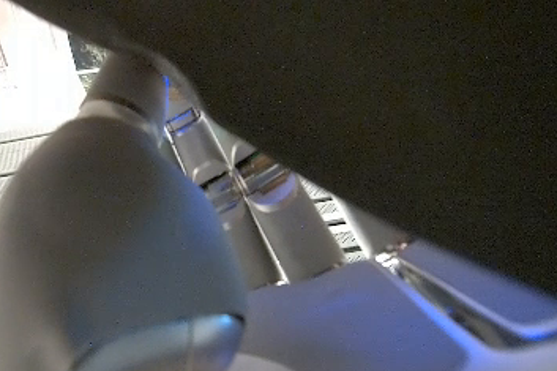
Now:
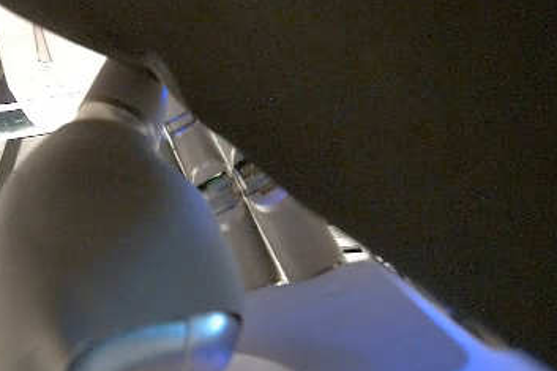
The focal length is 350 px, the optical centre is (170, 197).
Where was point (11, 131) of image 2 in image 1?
out of view
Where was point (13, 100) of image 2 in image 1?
out of view
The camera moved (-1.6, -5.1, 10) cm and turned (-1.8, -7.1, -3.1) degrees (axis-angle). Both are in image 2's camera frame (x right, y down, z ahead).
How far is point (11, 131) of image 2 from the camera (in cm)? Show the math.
In image 1: out of view, so can't triangulate
Depth ≈ 60.0 cm
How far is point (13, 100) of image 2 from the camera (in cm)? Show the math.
In image 1: out of view, so can't triangulate
Depth ≈ 54.5 cm
